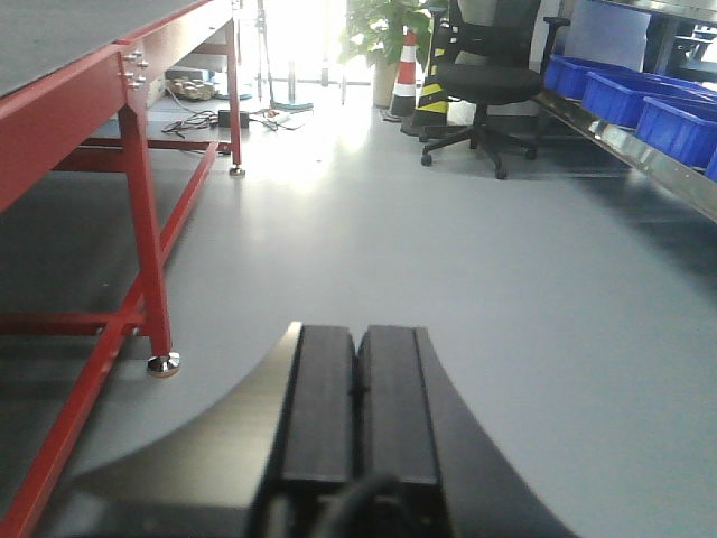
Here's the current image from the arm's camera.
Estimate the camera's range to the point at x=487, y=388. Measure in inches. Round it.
roughly 55in
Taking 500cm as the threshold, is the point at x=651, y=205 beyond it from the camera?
no
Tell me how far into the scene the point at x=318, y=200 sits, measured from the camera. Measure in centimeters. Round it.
roughly 237cm
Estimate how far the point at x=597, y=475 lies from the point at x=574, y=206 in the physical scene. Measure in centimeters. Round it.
roughly 147cm
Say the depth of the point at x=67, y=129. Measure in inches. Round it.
roughly 29in
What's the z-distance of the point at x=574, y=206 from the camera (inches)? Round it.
roughly 95in
